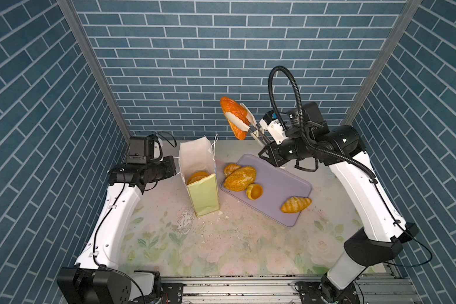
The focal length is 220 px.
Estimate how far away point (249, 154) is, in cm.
118.5
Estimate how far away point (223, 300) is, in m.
0.744
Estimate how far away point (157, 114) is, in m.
1.147
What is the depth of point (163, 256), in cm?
84.2
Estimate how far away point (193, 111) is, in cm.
113.4
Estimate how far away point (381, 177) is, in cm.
92.4
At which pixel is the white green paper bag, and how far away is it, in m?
(197, 155), 0.932 m
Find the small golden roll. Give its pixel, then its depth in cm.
(229, 169), 104.3 cm
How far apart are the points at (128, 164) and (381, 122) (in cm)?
100.5
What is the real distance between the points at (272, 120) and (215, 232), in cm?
54.9
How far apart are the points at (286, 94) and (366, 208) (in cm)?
75.6
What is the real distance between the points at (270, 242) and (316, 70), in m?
0.769
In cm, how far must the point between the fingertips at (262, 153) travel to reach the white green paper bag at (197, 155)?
34.4
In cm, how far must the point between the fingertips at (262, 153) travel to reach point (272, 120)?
13.5
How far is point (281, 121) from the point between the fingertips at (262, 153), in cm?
14.0
